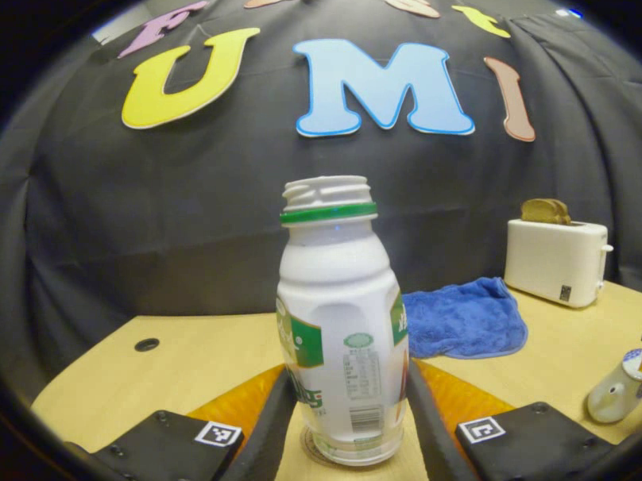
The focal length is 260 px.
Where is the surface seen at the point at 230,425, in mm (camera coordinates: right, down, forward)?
(-37, 79, 68)

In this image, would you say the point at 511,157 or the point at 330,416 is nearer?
the point at 330,416

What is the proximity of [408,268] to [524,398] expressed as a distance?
346 mm

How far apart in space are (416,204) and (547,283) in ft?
1.02

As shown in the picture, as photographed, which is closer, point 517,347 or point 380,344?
point 380,344

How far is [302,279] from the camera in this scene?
0.09 m

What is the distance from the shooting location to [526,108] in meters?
0.40

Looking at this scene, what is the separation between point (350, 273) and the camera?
0.09m

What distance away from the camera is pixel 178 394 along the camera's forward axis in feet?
0.74

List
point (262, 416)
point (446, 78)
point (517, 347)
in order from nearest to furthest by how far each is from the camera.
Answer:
point (262, 416)
point (517, 347)
point (446, 78)

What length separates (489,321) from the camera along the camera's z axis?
290 mm

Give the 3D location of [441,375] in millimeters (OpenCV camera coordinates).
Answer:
(59, 76, 100)

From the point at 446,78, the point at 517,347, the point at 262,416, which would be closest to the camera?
the point at 262,416

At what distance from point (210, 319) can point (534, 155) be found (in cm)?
85.0

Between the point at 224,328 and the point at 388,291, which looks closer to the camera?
the point at 388,291

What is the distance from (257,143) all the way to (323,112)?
138mm

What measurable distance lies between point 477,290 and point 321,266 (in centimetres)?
38.5

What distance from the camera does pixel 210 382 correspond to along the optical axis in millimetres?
257

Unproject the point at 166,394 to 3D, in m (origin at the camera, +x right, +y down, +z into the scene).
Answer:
(-0.206, 0.217, 0.221)

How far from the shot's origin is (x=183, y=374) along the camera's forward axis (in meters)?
0.27

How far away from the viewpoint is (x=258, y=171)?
43.2 centimetres

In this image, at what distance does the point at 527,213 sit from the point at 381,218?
0.31 meters

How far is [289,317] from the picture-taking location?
3.67 inches
